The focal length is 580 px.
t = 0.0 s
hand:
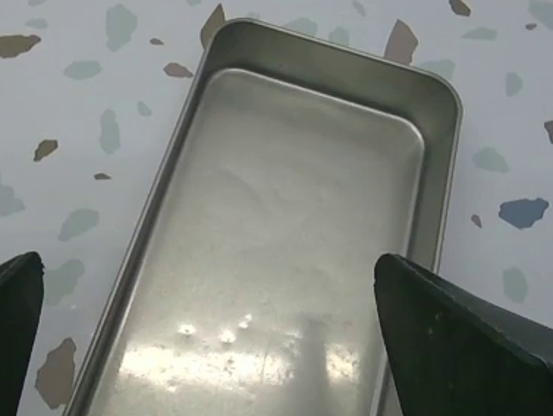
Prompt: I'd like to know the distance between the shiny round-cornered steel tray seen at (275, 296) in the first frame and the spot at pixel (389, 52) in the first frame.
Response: 0.111 m.

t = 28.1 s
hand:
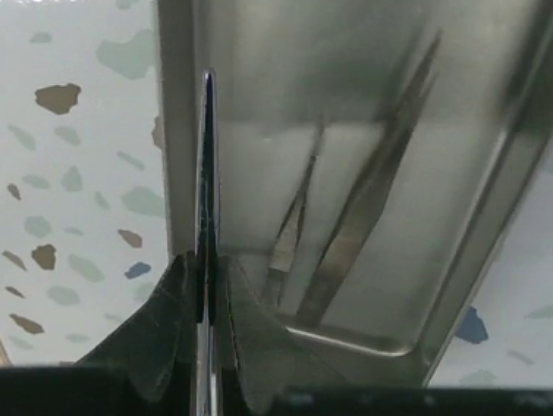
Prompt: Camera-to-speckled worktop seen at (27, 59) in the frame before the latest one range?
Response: 0.209 m.

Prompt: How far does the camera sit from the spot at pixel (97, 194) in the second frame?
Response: 0.213 m.

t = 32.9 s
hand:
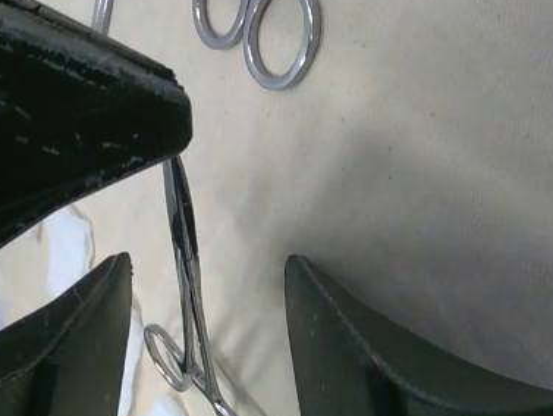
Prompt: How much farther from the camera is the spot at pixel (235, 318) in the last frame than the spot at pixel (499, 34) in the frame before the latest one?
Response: 0.035 m.

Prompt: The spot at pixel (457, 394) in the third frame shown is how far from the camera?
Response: 0.066 m.

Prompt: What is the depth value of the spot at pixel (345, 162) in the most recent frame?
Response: 0.136 m.

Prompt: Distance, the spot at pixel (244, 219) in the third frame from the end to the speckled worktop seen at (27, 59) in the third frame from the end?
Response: 0.103 m.

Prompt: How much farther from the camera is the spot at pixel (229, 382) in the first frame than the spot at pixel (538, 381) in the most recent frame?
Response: 0.072 m.

